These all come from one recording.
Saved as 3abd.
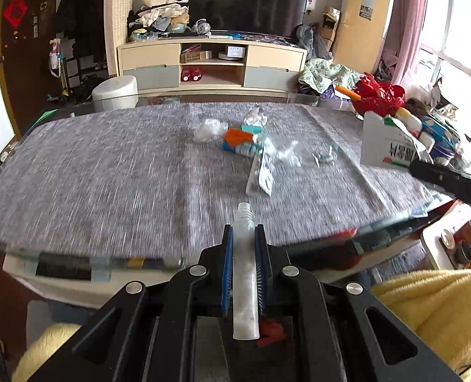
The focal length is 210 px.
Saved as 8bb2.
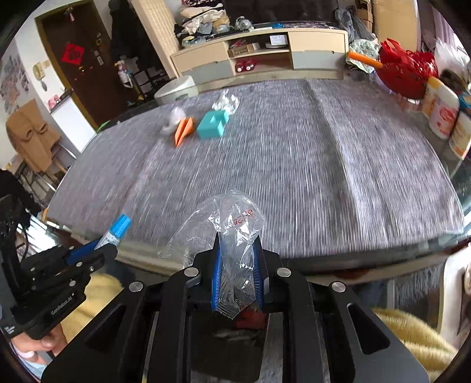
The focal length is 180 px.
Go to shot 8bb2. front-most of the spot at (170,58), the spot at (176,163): The spot at (176,163)
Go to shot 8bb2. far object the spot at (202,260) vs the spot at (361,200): The spot at (361,200)
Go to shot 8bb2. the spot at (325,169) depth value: 8 inches
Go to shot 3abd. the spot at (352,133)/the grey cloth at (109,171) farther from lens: The spot at (352,133)
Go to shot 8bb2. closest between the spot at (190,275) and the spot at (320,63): The spot at (190,275)
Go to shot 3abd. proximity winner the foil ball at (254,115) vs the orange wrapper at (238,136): The orange wrapper
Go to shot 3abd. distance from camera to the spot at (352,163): 14 inches
